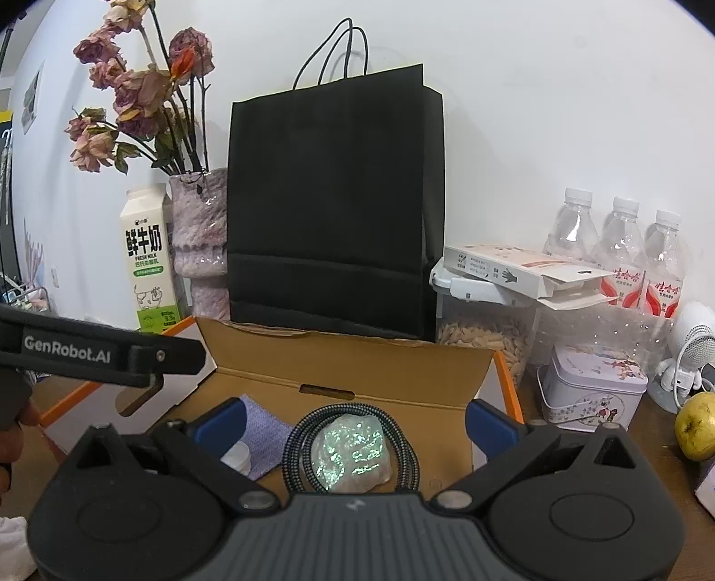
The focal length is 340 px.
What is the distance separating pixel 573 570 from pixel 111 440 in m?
0.10

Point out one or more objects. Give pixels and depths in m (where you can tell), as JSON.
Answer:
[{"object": "pear", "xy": [698, 425]}, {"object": "iridescent crumpled wrap", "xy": [352, 448], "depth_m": 0.196}, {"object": "tin", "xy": [592, 389], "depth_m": 0.244}, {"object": "seed jar", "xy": [488, 339], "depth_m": 0.311}, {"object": "braided cable", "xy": [307, 430]}]

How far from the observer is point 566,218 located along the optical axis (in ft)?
1.06

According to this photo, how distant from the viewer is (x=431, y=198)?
30.8 cm

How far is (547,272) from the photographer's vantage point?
0.766 feet

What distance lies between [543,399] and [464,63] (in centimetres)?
39.6

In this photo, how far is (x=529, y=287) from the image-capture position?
24.3 centimetres

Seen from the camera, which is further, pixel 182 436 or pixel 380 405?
pixel 380 405

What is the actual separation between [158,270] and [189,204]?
117mm

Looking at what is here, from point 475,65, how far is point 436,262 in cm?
25.9

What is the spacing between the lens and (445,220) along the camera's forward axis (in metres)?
0.40

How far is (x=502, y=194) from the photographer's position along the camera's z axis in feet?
1.20

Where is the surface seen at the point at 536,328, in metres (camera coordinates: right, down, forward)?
(0.171, 0.033, 0.288)

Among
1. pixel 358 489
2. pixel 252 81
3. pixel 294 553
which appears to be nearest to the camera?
pixel 294 553

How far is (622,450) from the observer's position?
0.197ft

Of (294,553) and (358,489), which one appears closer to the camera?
(294,553)

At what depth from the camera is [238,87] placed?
0.46 m

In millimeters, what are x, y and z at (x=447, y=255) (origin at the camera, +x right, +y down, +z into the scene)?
(91, -36, 332)
